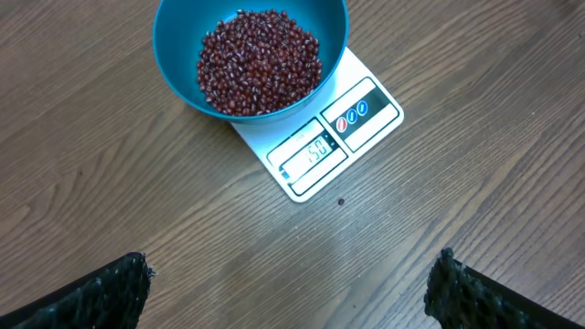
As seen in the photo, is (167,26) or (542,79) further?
(542,79)

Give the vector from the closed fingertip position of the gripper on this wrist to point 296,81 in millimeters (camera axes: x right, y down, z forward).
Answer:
(4, -114, 190)

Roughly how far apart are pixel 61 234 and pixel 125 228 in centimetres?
7.4

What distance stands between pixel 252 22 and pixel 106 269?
29.1cm

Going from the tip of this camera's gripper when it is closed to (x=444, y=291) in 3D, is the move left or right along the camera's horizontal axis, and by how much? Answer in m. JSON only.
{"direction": "right", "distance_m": 0.046}

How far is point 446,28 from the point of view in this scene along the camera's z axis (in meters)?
0.35

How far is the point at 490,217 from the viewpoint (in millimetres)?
302

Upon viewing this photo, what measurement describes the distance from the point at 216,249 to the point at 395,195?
0.20m

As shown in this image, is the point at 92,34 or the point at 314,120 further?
the point at 92,34

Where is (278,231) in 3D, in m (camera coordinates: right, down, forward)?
(-0.016, 0.069, 0.311)

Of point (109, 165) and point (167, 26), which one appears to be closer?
point (167, 26)

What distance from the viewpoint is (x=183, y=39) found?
288 mm

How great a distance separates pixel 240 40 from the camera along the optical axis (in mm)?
301

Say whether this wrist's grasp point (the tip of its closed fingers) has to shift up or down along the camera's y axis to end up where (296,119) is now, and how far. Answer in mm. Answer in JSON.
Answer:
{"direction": "up", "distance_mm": 82}

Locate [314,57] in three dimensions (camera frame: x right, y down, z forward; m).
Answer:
(0.021, -0.110, 0.300)

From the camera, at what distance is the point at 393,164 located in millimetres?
319

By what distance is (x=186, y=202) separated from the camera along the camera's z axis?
0.32m

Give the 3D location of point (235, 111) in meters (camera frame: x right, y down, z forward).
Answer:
(-0.055, -0.051, 0.281)

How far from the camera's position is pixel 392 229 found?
0.30 m

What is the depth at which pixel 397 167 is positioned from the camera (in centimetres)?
31.8

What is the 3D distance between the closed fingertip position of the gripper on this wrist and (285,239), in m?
0.22

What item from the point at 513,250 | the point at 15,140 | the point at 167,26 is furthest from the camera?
the point at 15,140

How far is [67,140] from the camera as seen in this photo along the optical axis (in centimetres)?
34.8

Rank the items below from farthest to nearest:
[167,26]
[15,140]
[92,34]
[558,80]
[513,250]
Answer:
1. [92,34]
2. [15,140]
3. [558,80]
4. [513,250]
5. [167,26]

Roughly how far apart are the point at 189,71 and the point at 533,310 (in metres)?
0.30

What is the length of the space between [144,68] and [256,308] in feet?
1.00

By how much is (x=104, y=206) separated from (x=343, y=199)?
0.26m
